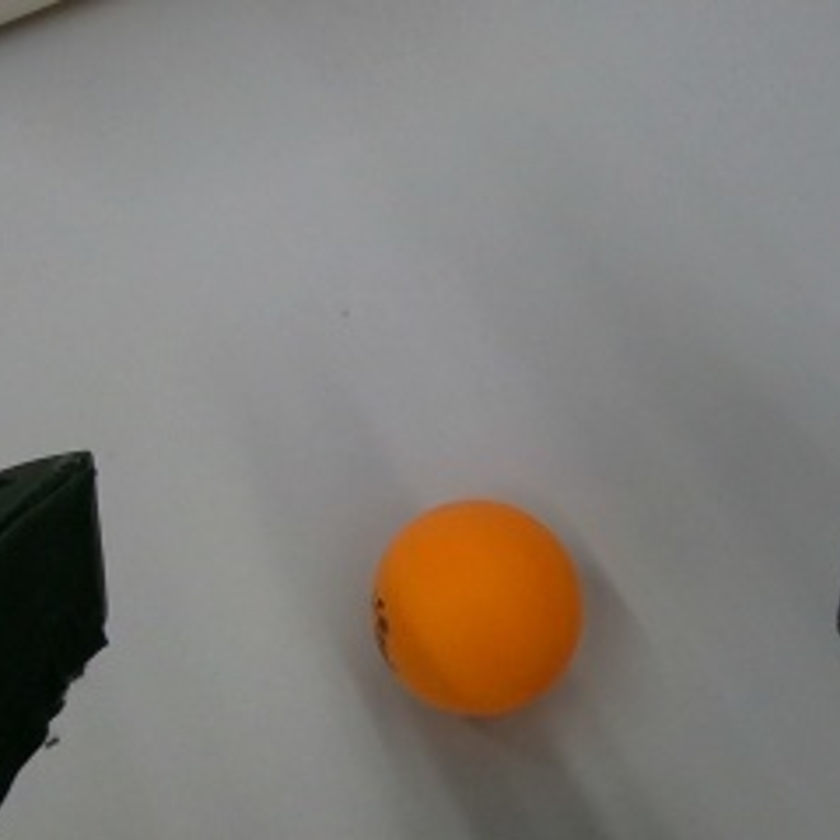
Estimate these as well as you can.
Measure the width of the small orange ball @ (477, 610) from the image.
Options: 0.037 metres | 0.016 metres | 0.024 metres
0.037 metres

At what distance from the camera does the small orange ball @ (477, 610) appear?
Options: 0.129 metres | 0.073 metres
0.129 metres

